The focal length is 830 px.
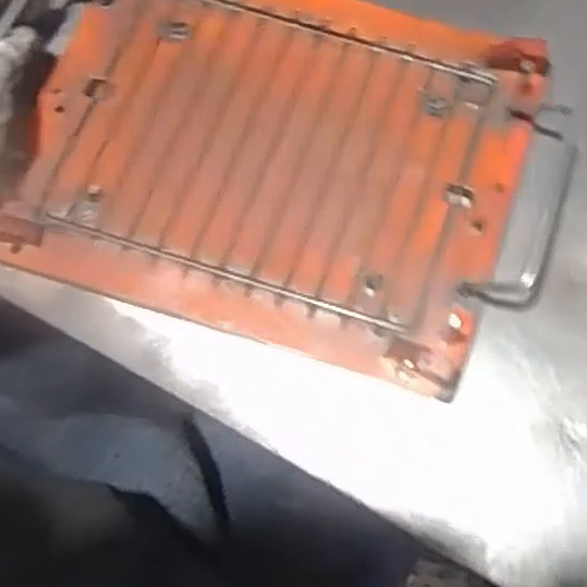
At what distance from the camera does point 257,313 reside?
1.644ft

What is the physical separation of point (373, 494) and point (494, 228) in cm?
17.6

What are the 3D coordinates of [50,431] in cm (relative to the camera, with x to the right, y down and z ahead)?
(-15.9, 9.1, 58.9)

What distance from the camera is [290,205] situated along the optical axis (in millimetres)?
520

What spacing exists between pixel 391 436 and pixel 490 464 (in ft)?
0.196

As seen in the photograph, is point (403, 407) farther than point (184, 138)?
No

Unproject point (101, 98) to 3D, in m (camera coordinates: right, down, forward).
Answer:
(-0.122, -0.127, 0.554)

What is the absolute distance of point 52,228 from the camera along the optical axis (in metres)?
0.524

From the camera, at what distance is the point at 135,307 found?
51.8 cm

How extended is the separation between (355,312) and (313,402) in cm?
5.9

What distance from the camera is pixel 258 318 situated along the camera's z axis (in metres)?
0.500

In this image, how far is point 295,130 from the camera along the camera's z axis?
538 millimetres

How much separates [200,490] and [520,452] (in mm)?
228

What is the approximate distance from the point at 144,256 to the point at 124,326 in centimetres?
4.3

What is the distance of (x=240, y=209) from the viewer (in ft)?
1.711

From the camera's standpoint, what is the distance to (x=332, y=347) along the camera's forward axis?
19.29 inches

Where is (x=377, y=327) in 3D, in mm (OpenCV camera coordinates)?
(50, 20, 488)

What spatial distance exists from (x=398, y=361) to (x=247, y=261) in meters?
0.109

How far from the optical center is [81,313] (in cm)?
52.4

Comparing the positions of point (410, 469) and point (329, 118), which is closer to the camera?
point (410, 469)
